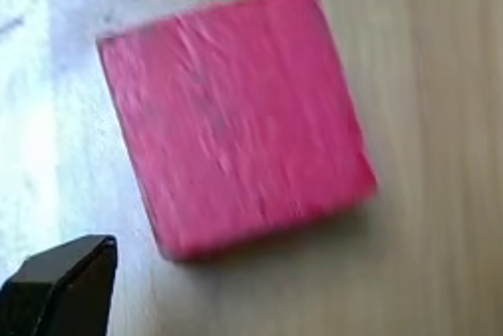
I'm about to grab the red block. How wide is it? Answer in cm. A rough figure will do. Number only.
4
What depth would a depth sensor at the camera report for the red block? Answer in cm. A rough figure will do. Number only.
14
